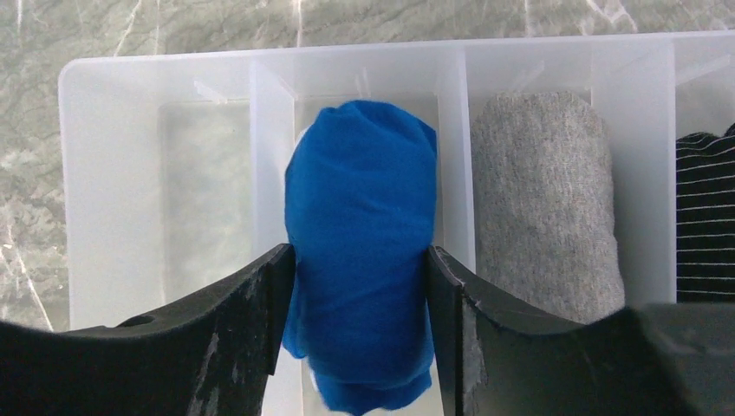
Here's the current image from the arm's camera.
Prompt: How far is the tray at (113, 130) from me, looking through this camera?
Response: 15.8 cm

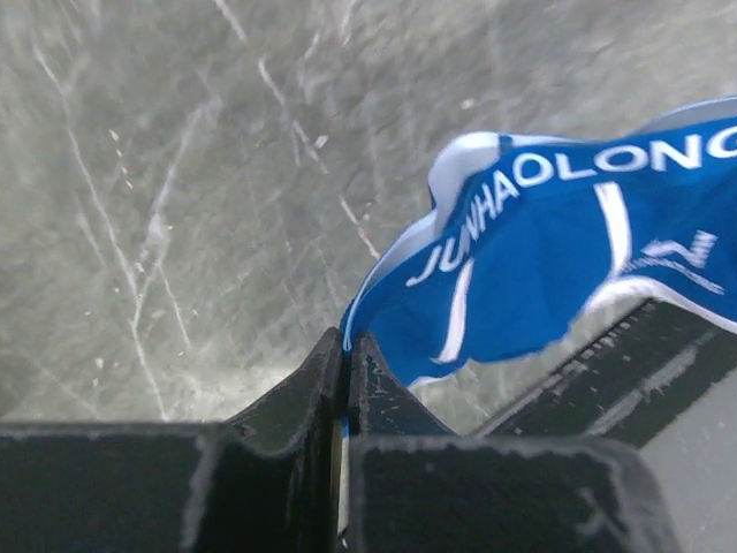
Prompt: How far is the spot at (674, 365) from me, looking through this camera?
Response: 44.5 cm

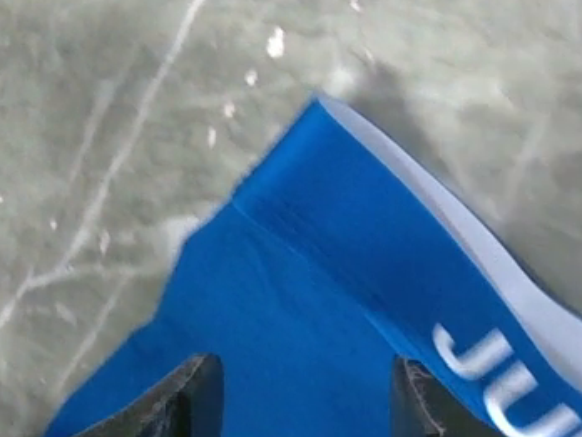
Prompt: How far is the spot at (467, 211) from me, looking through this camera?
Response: 16.4 cm

